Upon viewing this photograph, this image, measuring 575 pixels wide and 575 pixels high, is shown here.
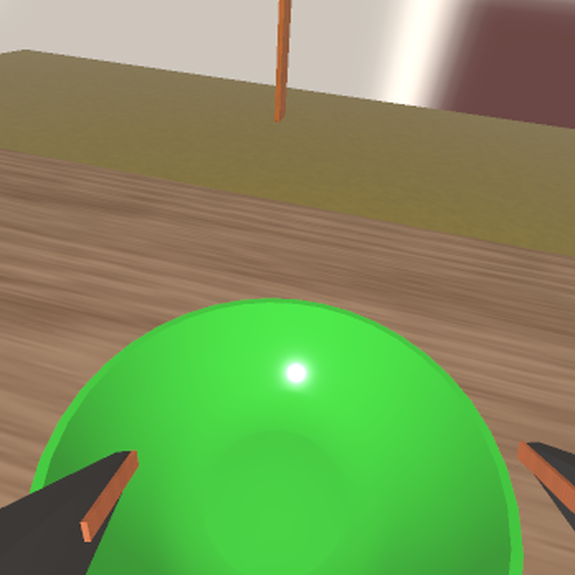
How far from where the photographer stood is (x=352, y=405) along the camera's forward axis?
0.152 meters

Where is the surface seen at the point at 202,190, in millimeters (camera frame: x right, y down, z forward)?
(-78, -87, 340)

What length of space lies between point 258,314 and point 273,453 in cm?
5.9

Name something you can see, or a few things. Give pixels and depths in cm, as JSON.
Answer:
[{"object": "bowl", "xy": [280, 514], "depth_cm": 12.4}]

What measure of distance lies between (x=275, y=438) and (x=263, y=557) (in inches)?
1.76

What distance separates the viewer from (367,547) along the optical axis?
0.380 ft

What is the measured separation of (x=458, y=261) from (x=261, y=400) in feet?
0.650

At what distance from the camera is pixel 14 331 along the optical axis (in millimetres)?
192

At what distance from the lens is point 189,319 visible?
144 millimetres

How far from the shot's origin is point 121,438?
0.398ft

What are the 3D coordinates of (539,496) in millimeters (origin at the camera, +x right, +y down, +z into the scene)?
(106, 87, 139)

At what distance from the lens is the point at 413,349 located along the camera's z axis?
13.8 cm

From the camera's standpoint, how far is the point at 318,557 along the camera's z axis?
114 millimetres

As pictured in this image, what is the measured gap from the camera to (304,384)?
160 mm
